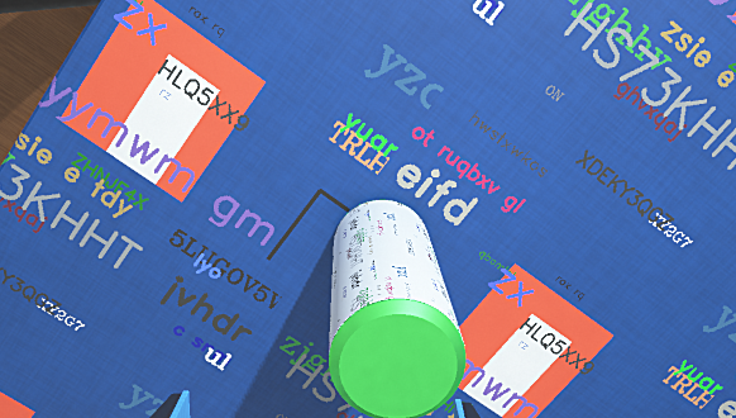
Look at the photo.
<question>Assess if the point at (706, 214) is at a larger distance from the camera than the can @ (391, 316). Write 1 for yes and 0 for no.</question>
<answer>1</answer>
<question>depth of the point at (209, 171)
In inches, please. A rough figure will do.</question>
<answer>15 in</answer>
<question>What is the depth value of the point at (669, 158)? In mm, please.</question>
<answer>382 mm</answer>
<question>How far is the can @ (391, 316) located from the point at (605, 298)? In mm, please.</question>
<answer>197 mm</answer>
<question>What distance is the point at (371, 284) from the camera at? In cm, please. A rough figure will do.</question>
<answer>28 cm</answer>
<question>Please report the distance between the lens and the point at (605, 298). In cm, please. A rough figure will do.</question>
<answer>41 cm</answer>
